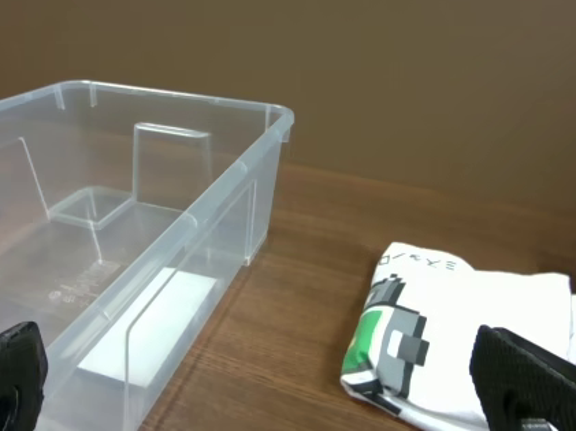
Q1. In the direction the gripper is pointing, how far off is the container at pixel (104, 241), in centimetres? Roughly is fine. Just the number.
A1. 31

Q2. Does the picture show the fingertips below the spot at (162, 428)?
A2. nope

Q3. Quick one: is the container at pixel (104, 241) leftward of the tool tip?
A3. yep

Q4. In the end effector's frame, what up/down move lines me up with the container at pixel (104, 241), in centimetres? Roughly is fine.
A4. down by 17

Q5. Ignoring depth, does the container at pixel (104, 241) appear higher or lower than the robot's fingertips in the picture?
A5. higher

